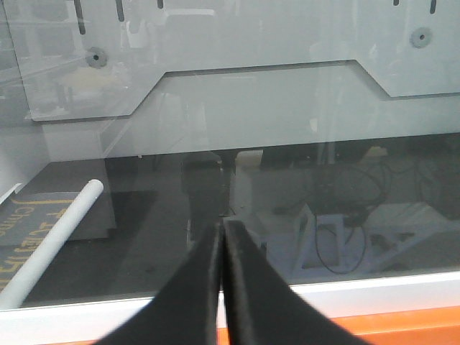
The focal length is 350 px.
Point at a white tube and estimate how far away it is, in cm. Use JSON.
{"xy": [13, 295], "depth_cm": 48.7}
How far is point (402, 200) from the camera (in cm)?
70.2
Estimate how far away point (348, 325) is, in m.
0.331
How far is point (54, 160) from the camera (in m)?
1.031
